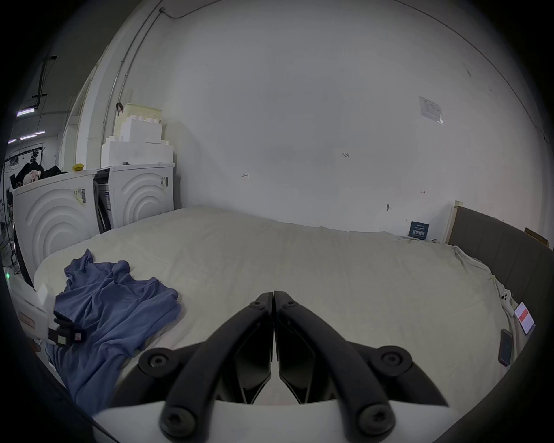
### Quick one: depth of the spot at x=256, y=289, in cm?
It's 39.3 cm away.

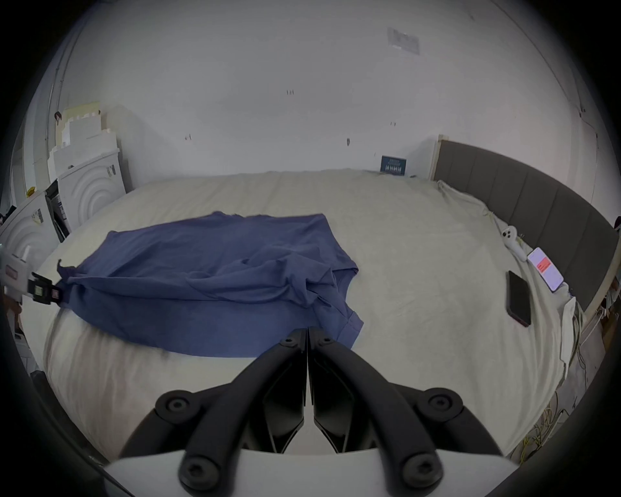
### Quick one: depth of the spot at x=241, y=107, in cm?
It's 78.3 cm away.

